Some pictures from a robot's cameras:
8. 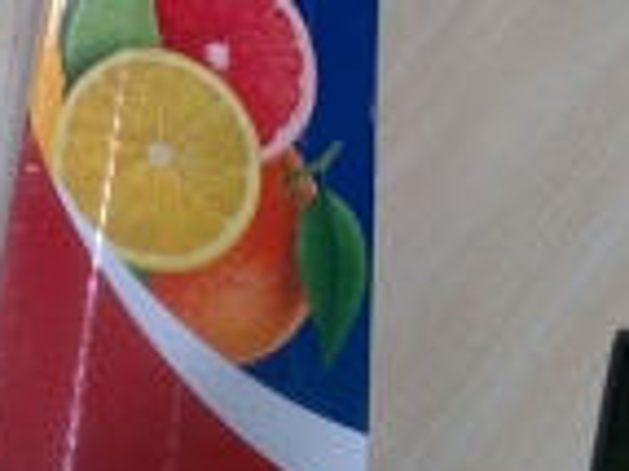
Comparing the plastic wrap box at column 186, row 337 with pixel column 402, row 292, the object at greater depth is pixel column 402, row 292.
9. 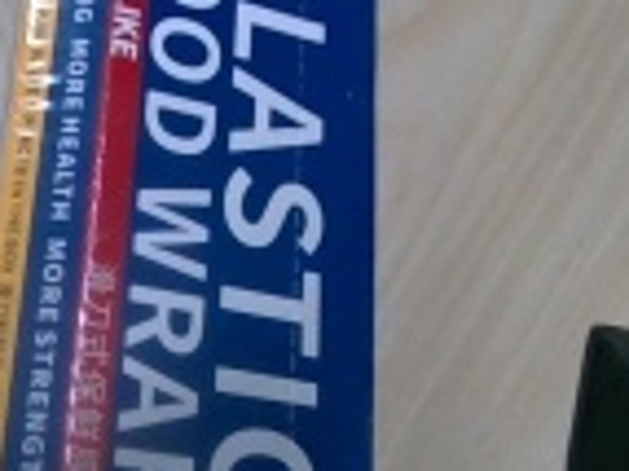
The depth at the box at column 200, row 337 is 11.3 centimetres.
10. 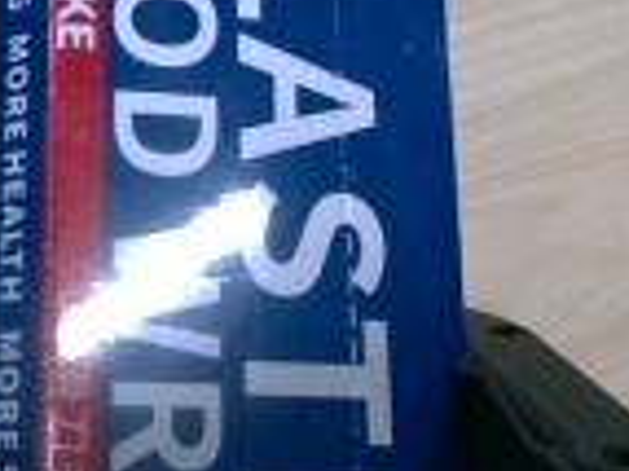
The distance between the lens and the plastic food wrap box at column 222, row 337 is 7.4 centimetres.
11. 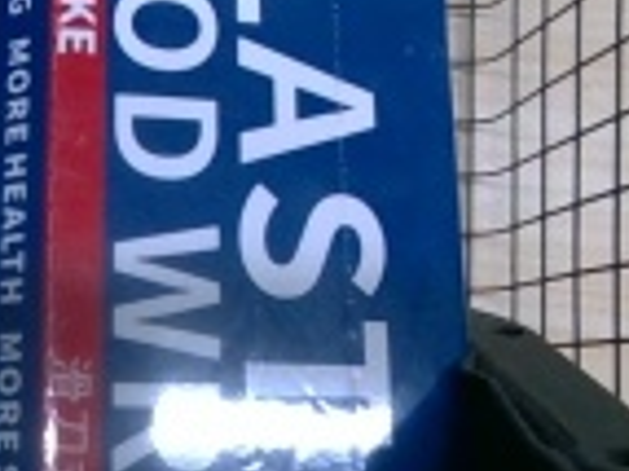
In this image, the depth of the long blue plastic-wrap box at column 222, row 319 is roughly 7.6 centimetres.
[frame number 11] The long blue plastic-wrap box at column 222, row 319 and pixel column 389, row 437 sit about 1.6 centimetres from each other.
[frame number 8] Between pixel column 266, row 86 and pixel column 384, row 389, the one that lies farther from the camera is pixel column 384, row 389.
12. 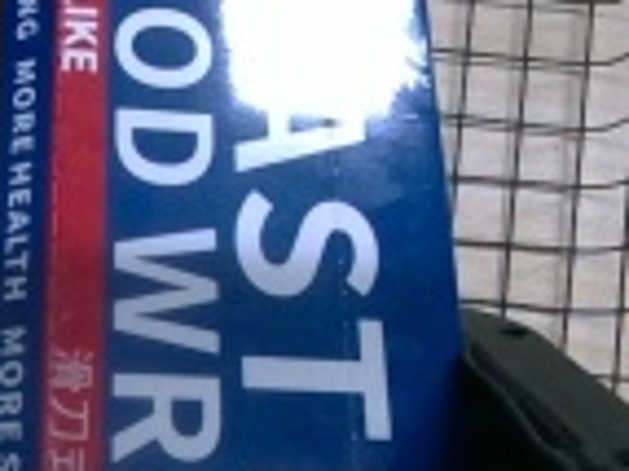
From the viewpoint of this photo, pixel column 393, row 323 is 8.2 centimetres away.
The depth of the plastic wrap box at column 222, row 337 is 7.6 centimetres.
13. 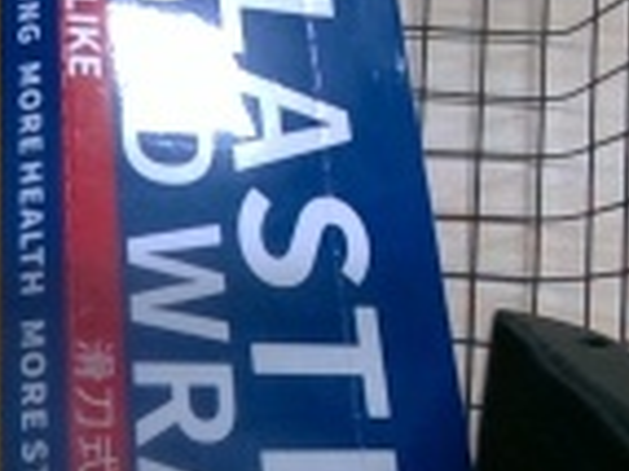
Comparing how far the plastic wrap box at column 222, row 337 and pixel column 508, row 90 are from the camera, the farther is pixel column 508, row 90.
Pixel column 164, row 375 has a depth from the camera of 8.7 centimetres.
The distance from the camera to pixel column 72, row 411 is 8.3 centimetres.
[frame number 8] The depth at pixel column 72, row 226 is 11.5 centimetres.
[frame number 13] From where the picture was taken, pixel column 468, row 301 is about 21.0 centimetres away.
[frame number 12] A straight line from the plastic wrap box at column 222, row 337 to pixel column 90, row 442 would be 1.4 centimetres long.
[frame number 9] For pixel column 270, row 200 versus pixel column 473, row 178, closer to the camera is pixel column 270, row 200.
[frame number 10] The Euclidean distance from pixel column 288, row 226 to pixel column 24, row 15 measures 2.8 centimetres.
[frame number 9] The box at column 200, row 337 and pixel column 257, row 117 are 3.3 centimetres apart.
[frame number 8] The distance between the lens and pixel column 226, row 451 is 11.1 centimetres.
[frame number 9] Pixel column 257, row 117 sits 13.0 centimetres from the camera.
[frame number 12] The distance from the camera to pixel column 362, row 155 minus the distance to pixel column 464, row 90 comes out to -12.4 centimetres.
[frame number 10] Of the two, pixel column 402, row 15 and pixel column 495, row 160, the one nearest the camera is pixel column 402, row 15.
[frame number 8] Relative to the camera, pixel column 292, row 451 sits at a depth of 11.4 centimetres.
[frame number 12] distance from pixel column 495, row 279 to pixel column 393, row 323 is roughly 13.1 centimetres
